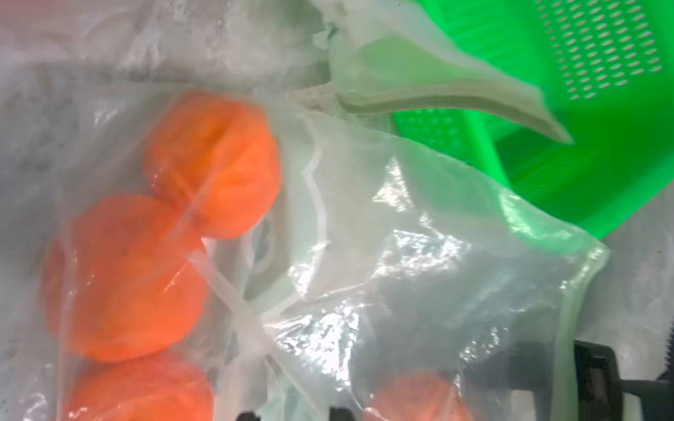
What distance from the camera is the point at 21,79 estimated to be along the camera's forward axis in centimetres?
19.5

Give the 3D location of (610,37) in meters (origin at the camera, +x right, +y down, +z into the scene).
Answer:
(0.240, -0.144, 0.369)

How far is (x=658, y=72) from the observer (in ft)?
1.156

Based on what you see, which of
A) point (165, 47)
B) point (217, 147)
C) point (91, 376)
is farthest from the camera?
point (165, 47)

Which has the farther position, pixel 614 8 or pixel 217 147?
pixel 614 8

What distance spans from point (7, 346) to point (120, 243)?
3.49 inches

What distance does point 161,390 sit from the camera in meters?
0.153

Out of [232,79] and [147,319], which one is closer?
[147,319]

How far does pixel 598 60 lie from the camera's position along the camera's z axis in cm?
37.9

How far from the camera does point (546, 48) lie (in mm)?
400

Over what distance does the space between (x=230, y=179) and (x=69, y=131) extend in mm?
107

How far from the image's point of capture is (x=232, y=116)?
188 mm

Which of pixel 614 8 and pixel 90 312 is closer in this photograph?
pixel 90 312

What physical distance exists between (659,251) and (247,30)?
1.627 ft

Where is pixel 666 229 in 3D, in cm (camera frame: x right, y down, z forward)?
(37.4, 2.0, 48.7)

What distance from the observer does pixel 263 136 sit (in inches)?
7.72

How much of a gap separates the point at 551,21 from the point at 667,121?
0.129 metres

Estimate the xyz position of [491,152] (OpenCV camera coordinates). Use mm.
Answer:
(86, -31, 229)

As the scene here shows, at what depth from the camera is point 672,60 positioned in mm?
346

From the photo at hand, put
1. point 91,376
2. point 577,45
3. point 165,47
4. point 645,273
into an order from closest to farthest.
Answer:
point 91,376
point 165,47
point 577,45
point 645,273

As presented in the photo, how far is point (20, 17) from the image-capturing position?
0.197 meters

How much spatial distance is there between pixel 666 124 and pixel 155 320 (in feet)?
1.331
